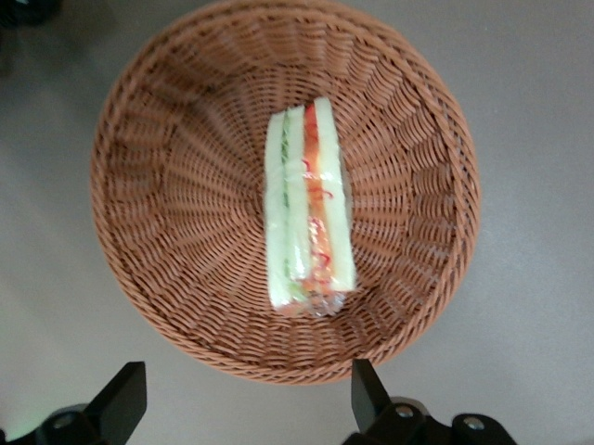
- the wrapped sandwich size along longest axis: 14cm
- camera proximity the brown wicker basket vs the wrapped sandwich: The wrapped sandwich
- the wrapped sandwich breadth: 5cm
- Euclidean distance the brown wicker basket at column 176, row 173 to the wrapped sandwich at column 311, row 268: 16cm
